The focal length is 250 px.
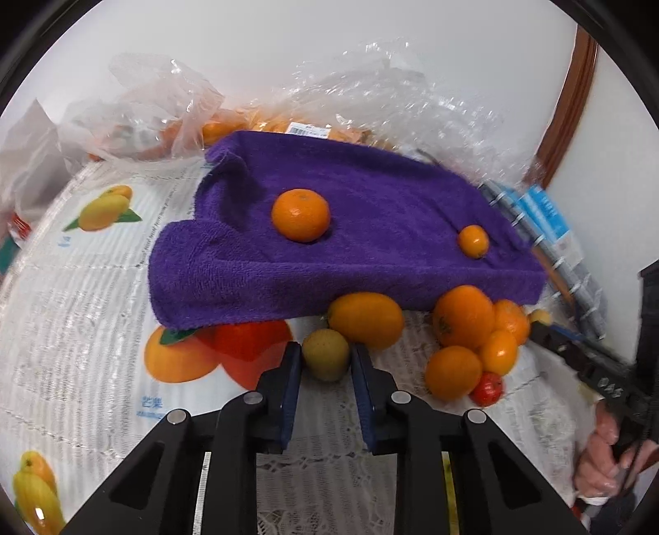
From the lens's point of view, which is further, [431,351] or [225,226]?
[431,351]

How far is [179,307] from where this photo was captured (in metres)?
0.11

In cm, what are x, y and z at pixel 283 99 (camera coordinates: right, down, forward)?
(-6.5, -28.3, 30.5)

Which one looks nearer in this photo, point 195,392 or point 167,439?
point 167,439

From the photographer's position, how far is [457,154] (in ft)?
1.27

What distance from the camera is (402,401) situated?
0.240 feet

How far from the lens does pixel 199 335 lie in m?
0.12

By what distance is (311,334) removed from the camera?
11.9 cm

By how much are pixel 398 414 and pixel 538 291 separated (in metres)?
0.26

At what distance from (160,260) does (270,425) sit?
89 mm

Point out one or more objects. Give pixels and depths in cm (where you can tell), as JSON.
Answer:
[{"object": "tablecloth", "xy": [62, 329]}, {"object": "purple towel", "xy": [371, 214], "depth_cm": 22.9}, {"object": "brownish-green fruit", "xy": [325, 362], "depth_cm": 10.9}]

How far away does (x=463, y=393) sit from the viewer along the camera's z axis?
11.6cm

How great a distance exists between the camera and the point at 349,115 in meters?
0.33

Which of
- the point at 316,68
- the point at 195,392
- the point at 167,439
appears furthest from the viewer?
the point at 316,68

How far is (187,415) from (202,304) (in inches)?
2.39

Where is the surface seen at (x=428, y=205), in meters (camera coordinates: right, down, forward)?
(0.126, -0.097, 0.280)

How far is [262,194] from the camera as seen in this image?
207 millimetres

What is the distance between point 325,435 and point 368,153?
11.68 inches
